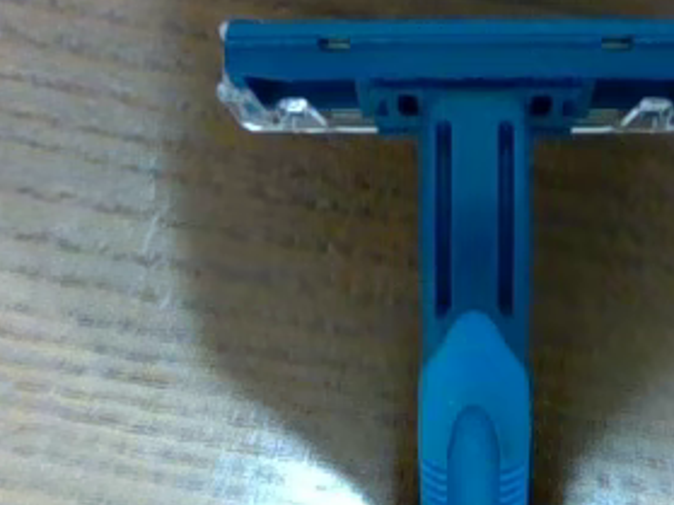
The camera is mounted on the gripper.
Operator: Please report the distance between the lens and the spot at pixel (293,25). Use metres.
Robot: 0.067 metres
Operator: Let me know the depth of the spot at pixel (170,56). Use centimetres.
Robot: 7.8 centimetres
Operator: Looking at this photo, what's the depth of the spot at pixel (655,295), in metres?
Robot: 0.079 metres
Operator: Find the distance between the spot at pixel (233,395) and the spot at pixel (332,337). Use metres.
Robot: 0.014 metres
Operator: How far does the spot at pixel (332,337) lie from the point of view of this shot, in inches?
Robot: 3.4 inches
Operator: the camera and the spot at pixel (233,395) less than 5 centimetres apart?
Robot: No
